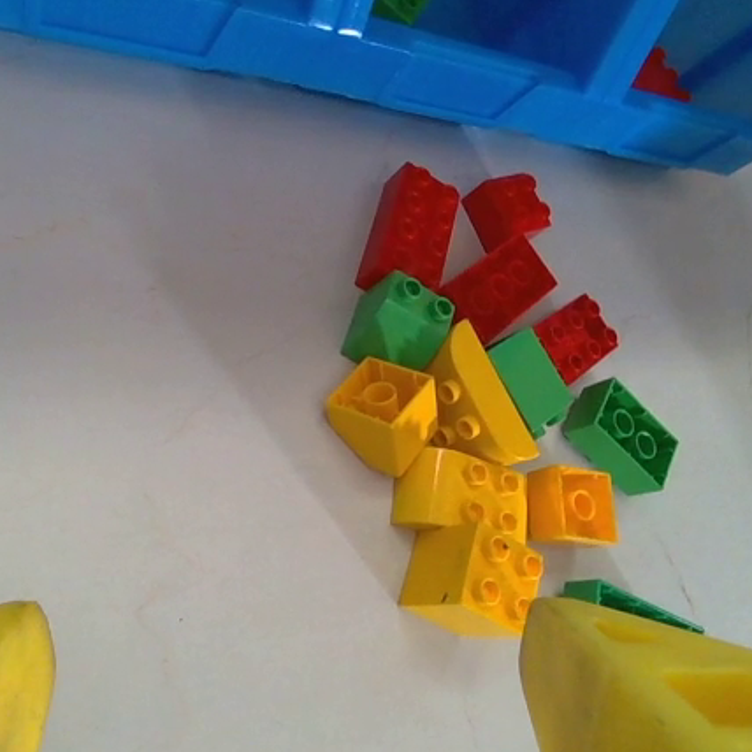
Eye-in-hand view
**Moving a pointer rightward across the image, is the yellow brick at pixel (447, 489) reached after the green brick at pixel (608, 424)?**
No.

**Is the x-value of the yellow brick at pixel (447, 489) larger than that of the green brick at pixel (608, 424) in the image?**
No.

